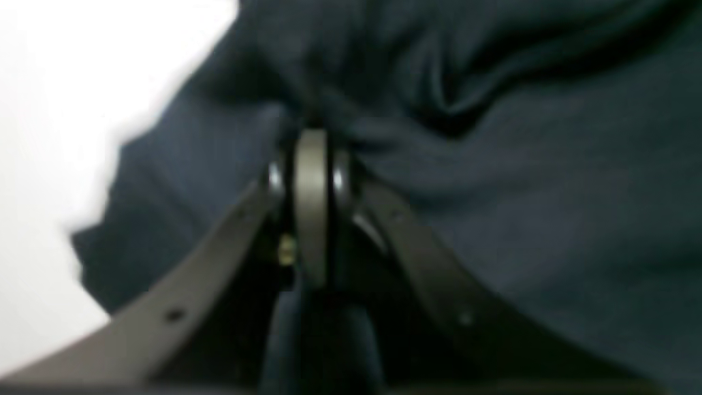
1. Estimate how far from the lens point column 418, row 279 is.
2.6 inches
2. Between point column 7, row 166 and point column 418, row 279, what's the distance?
11.2 inches
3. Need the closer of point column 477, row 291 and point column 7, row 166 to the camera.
point column 477, row 291
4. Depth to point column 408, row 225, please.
3.3 inches
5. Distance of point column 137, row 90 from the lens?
8.0 inches
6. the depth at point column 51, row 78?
8.5 inches
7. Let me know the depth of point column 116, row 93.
8.2 inches
